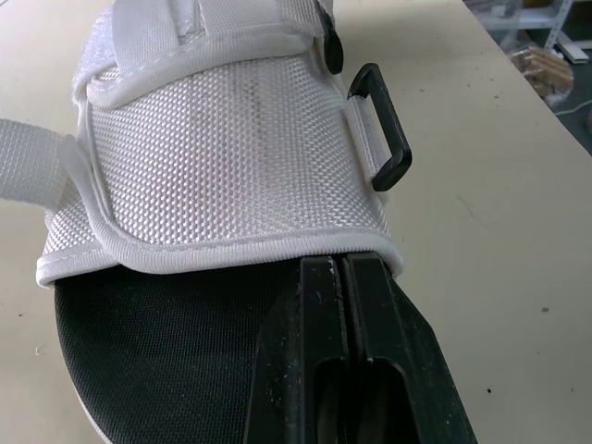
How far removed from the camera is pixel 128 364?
9.4 centimetres

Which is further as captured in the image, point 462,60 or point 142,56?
point 462,60

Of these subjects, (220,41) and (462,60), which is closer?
(220,41)

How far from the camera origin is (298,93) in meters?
0.104

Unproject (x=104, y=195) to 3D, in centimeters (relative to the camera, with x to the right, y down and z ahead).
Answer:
(-5.3, -0.8, 9.9)

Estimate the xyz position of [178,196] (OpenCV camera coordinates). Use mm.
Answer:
(-30, -7, 91)

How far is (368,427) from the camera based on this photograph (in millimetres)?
60

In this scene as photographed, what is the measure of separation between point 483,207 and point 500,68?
0.362 ft

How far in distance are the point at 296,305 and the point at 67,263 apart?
0.068 metres

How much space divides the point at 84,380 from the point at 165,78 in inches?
3.30

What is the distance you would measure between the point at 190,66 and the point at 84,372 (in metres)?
0.087

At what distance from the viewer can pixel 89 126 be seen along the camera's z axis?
113mm

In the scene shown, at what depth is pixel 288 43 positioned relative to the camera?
10.6 cm

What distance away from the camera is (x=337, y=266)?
74 mm

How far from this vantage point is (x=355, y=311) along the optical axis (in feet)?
0.211

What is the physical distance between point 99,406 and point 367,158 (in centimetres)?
9.5

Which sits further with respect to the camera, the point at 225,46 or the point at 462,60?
the point at 462,60

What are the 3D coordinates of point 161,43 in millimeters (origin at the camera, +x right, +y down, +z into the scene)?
(-40, -52, 104)

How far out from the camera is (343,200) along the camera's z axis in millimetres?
90

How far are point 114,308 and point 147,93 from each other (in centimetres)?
6.3

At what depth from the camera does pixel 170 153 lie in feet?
0.312
